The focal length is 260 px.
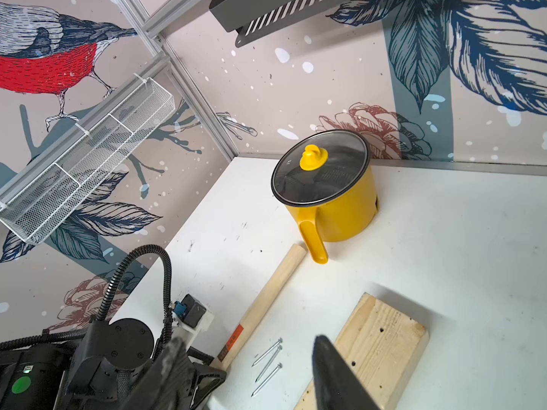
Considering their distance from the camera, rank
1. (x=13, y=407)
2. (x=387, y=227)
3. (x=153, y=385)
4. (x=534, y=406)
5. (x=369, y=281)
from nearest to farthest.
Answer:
(x=153, y=385) < (x=13, y=407) < (x=534, y=406) < (x=369, y=281) < (x=387, y=227)

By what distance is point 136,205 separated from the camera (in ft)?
2.362

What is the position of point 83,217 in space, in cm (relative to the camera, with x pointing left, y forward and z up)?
(50.1, 62.4, -3.1)

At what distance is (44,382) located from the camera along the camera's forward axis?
256 millimetres

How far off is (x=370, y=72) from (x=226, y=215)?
0.449m

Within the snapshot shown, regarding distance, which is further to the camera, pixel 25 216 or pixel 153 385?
pixel 25 216

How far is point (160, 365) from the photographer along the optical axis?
0.074 meters

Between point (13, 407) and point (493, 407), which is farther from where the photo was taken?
point (493, 407)

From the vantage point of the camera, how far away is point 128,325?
290mm

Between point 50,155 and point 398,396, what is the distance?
737mm

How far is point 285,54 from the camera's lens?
0.539 metres

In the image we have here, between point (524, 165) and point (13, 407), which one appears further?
point (524, 165)

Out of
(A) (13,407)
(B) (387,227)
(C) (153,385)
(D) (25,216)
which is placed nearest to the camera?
(C) (153,385)

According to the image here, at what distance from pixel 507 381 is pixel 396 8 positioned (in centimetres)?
45.9

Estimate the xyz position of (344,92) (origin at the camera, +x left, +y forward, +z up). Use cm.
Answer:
(-14.1, 53.6, 21.5)

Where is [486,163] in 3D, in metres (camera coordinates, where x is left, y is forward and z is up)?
(-0.368, 0.485, 0.069)

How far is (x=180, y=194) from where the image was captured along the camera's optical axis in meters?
0.815

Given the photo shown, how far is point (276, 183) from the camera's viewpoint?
474mm

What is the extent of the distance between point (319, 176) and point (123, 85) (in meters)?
0.539

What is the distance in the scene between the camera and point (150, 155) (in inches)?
28.53

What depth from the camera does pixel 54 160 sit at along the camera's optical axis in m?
0.516

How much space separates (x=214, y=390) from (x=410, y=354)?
0.294 meters

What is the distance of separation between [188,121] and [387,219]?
0.632 metres
